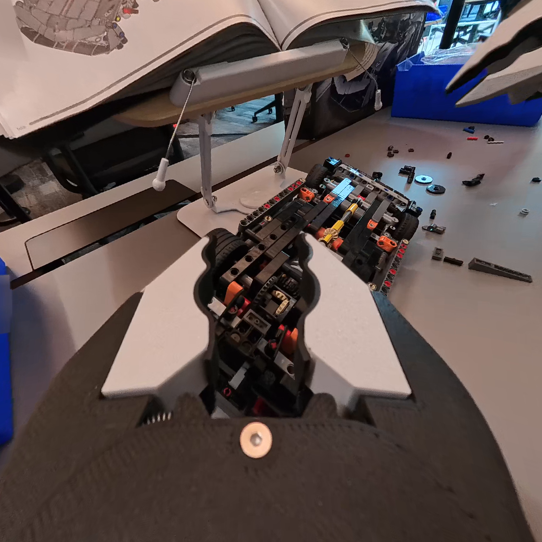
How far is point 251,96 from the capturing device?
0.813 ft

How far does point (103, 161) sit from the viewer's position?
1.03 metres

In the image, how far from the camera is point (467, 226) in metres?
0.32

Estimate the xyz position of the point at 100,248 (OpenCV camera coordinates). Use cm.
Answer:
(-23.8, -3.3, 34.0)

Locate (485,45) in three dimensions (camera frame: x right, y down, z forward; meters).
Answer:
(0.196, -0.209, 0.240)

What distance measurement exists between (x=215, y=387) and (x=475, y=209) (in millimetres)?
382

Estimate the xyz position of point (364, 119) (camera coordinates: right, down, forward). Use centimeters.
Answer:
(22.7, -37.8, 63.2)

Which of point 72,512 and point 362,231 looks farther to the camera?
point 362,231

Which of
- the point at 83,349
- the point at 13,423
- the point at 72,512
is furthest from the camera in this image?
the point at 13,423

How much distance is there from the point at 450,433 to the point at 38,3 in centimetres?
31.9

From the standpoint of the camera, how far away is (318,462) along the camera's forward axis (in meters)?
0.05

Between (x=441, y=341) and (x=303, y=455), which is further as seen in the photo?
(x=441, y=341)

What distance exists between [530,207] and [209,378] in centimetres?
44.5

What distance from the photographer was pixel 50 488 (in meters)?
0.04

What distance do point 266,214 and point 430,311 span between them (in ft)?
0.56

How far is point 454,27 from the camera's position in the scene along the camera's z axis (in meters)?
1.19

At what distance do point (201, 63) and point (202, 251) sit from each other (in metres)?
0.19

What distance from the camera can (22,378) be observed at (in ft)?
0.71

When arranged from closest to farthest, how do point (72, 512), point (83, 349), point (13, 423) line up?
1. point (72, 512)
2. point (83, 349)
3. point (13, 423)

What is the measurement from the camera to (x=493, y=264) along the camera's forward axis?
26.4 cm

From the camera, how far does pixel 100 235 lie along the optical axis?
1.187 feet

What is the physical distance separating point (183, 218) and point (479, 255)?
36.9 centimetres

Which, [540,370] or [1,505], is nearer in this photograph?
[1,505]
